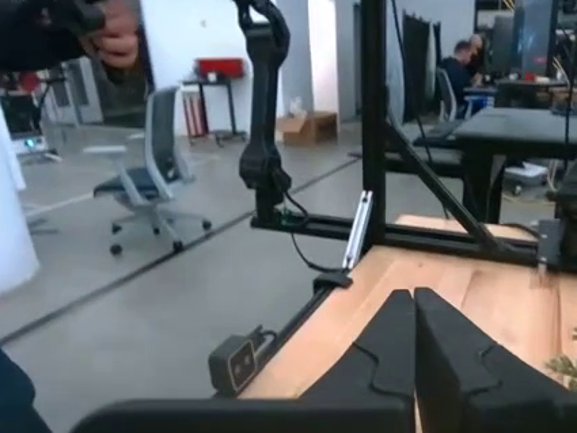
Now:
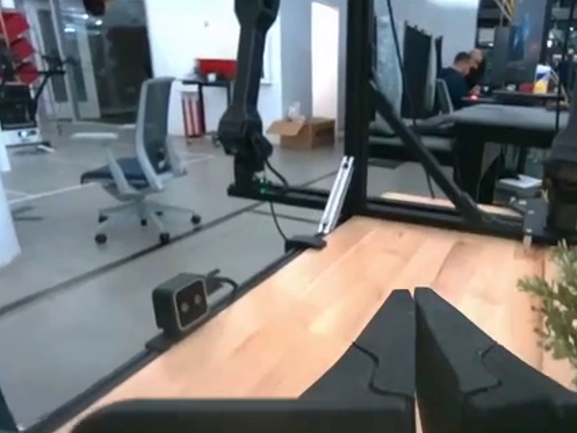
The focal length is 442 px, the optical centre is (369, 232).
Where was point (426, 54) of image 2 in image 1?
[425, 41]
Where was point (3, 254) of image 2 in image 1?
[24, 271]
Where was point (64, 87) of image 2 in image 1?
[65, 93]
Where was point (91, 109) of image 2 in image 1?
[93, 113]
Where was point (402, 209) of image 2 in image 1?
[420, 238]
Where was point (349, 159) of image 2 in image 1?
[368, 193]
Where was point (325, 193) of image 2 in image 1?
[345, 222]
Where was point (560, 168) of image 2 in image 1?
[571, 201]
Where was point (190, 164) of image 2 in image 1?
[196, 167]
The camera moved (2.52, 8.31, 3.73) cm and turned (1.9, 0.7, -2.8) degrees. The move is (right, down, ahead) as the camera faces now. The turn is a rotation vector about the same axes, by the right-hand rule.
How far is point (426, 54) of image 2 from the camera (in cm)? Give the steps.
Match in image 1: (425, 41)
Lens distortion: small
Without the rotation = (425, 41) rotated by (-1.9, -0.7, 2.8) degrees = (428, 61)
Disparity in y = 61 - 54 = 7 px, too small to triangulate
Depth by eye ≈ 560.3 cm
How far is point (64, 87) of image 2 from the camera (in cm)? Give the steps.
Match in image 1: (65, 93)
Lens distortion: small
Without the rotation = (65, 93) rotated by (-1.9, -0.7, 2.8) degrees = (67, 93)
Disparity in y = 93 - 87 = 6 px, too small to triangulate
Depth by eye ≈ 564.7 cm
